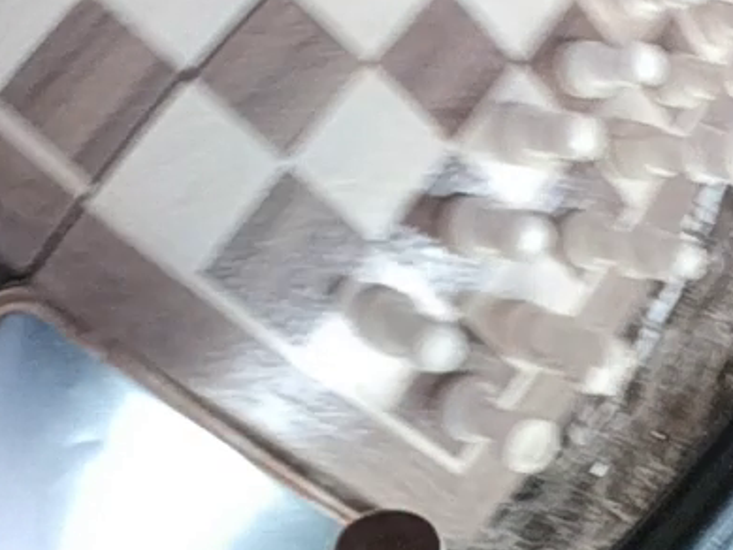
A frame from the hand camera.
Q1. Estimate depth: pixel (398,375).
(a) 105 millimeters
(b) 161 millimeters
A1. (b)

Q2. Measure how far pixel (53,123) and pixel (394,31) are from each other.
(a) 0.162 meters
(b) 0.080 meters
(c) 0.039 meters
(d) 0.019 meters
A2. (b)

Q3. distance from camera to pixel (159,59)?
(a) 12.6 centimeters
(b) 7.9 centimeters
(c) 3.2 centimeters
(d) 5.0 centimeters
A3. (a)

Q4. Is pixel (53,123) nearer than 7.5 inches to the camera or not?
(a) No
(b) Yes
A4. (b)

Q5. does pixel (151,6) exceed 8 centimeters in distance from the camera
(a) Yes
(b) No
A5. (a)

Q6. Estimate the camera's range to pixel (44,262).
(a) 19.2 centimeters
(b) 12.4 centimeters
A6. (b)

